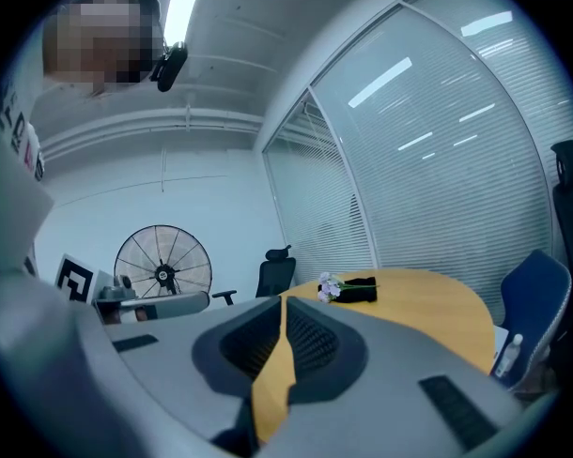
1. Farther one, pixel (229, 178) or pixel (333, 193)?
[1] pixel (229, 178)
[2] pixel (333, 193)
1
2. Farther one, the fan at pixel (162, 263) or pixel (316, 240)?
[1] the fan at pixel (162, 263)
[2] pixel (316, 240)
2
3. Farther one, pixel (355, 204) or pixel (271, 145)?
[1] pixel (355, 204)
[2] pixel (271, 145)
2
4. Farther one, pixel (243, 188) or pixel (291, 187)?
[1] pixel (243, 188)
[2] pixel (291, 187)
1
